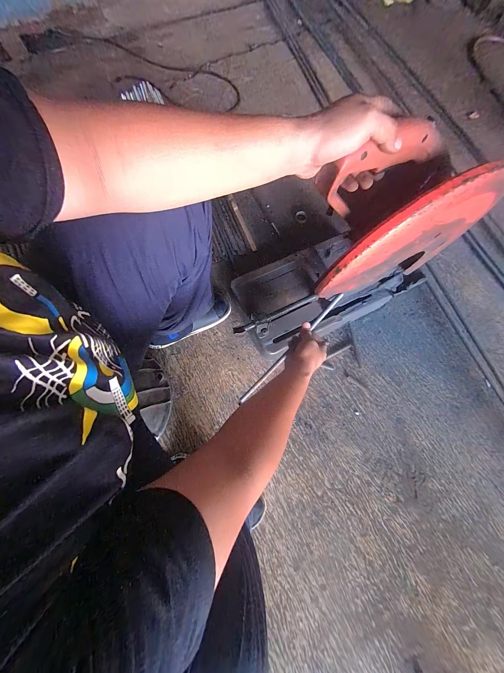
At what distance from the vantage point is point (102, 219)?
0.951 ft

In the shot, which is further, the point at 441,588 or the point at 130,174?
the point at 441,588

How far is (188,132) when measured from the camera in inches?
9.25

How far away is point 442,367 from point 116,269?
0.886 meters

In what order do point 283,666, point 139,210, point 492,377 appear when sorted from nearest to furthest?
point 139,210, point 283,666, point 492,377

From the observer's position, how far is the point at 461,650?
0.540 meters

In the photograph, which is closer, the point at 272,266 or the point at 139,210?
the point at 139,210

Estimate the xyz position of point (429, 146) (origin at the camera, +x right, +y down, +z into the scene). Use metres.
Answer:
(0.229, -0.244, 0.307)

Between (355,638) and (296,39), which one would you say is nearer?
(355,638)

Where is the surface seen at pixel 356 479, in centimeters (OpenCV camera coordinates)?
(27.9, 38.1, 63.4)

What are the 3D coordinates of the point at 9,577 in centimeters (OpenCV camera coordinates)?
(-11.5, 11.4, 11.3)

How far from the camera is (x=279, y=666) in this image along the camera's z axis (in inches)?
20.85

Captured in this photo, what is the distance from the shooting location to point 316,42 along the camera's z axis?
1.084 m

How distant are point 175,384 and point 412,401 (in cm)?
68.6

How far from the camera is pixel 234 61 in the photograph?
1.086 metres

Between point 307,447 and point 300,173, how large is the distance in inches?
24.48

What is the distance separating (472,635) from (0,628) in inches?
37.22

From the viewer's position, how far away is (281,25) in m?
1.109

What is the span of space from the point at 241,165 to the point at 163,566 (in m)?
0.367

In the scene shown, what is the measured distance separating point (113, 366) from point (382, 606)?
81.3 centimetres

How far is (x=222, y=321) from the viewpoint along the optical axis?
2.391ft

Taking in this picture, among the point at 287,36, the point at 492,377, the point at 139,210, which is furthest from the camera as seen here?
the point at 287,36

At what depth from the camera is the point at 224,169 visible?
263 mm
